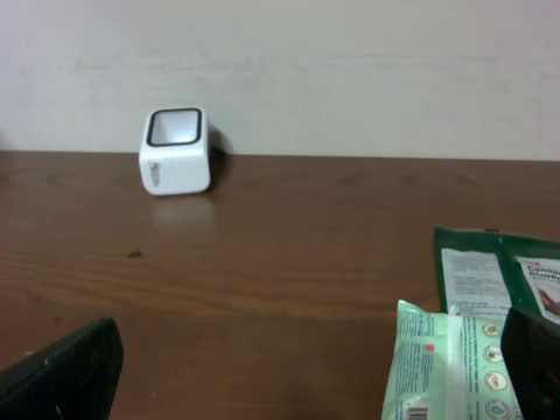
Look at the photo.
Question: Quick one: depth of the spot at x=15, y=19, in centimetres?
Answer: Estimated at 57.0cm.

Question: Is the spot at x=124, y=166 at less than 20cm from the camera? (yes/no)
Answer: no

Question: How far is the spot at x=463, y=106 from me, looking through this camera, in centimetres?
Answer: It's roughly 53.6cm from the lens.

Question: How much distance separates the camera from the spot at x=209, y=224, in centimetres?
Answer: It's roughly 45.6cm from the lens.

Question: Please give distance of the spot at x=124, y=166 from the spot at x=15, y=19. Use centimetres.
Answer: 25.3cm or so.

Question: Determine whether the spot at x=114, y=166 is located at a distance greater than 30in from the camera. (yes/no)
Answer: no

